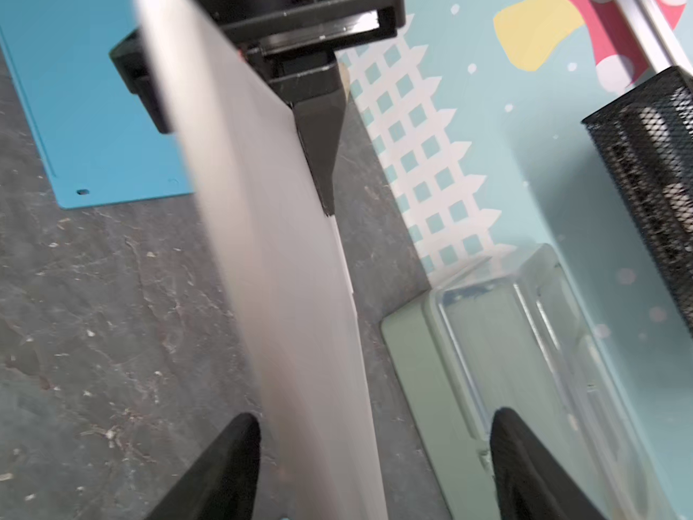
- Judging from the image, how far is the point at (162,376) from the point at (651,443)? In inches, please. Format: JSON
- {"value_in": 25.8}
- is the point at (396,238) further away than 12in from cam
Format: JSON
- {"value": true}
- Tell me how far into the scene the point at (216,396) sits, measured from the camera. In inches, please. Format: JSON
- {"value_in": 13.6}
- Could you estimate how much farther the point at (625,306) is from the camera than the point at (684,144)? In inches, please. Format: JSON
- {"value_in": 7.9}
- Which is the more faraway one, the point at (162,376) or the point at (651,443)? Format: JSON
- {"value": "point at (651,443)"}
